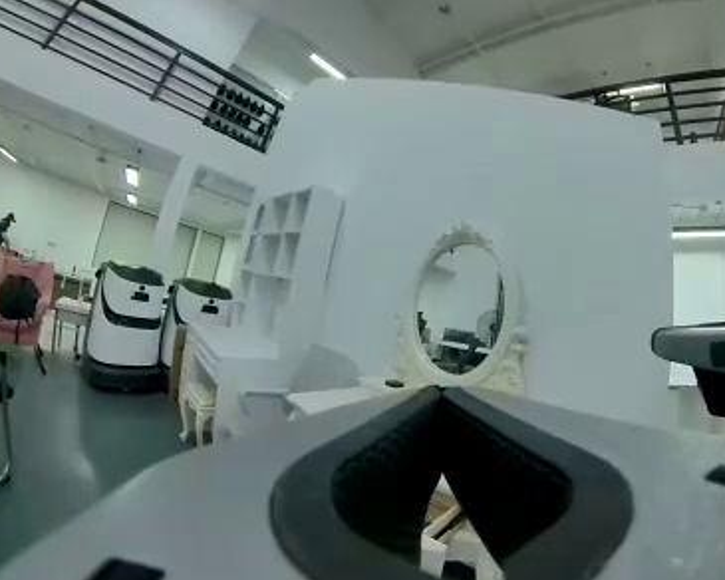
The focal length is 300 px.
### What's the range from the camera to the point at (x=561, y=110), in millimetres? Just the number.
1008

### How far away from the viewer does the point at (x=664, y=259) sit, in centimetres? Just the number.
68.6

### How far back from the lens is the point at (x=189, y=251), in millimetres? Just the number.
5974

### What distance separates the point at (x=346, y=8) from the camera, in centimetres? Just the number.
395.3

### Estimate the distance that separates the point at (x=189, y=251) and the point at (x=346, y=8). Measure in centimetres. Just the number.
549.6

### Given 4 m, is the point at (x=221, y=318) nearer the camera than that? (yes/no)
yes

